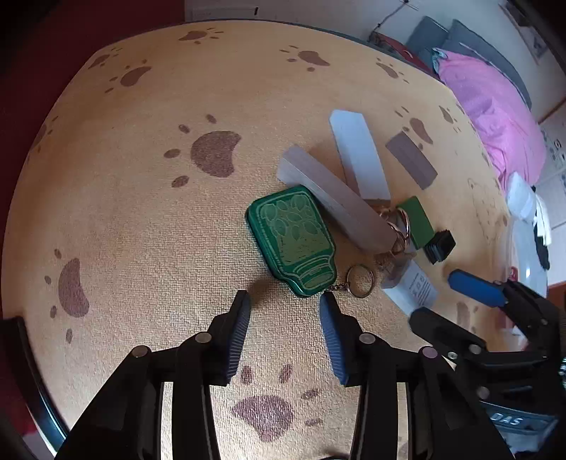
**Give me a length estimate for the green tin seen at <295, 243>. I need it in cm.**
Approximately 6.3 cm

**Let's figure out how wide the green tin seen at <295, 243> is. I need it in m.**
Approximately 0.042 m

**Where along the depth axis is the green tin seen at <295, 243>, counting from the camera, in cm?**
Approximately 12.5 cm

